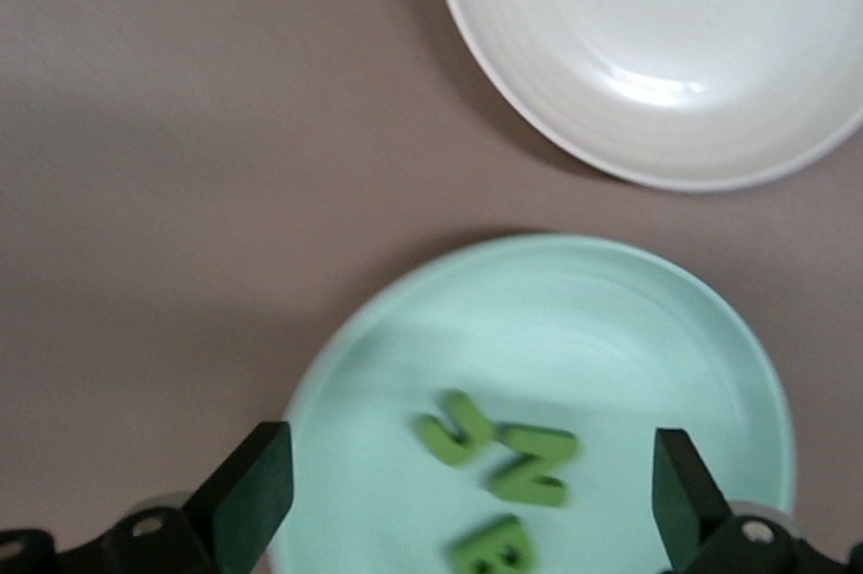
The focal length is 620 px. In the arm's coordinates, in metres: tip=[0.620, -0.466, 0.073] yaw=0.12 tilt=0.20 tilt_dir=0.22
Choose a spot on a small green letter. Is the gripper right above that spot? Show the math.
Small green letter: at (473, 432)
Where the gripper would land: (448, 373)
Gap right in the image ≈ 0.008 m
Gap up in the image ≈ -0.022 m
Image right, in the arm's axes = (cos(yaw), sin(yaw)) = (cos(0.12), sin(0.12)) = (0.993, 0.120)
Image up, in the arm's axes = (-sin(yaw), cos(yaw)) = (-0.120, 0.993)
Move = gap right × image right + gap up × image up = 0.008 × (0.993, 0.120) + (-0.022) × (-0.120, 0.993) = (0.011, -0.021) m
New position = tip + move = (0.620, -0.466) + (0.011, -0.021) = (0.631, -0.487) m
Length of the move = √(0.011² + (-0.021)²) = 0.024 m
Lined up (within 0.02 m)? 0.024 ≥ 0.02, so no
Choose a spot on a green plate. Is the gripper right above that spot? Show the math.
Green plate: at (583, 336)
Where the gripper would land: (448, 373)
Gap right in the image ≈ 0.054 m
Gap up in the image ≈ 0.012 m
Image right, in the arm's axes = (cos(yaw), sin(yaw)) = (cos(0.12), sin(0.12)) = (0.993, 0.120)
Image up, in the arm's axes = (-sin(yaw), cos(yaw)) = (-0.120, 0.993)
Move = gap right × image right + gap up × image up = 0.054 × (0.993, 0.120) + 0.012 × (-0.120, 0.993) = (0.052, 0.018) m
New position = tip + move = (0.620, -0.466) + (0.052, 0.018) = (0.672, -0.448) m
Length of the move = √(0.052² + 0.018²) = 0.055 m
Lined up (within 0.02 m)? 0.055 ≥ 0.02, so no
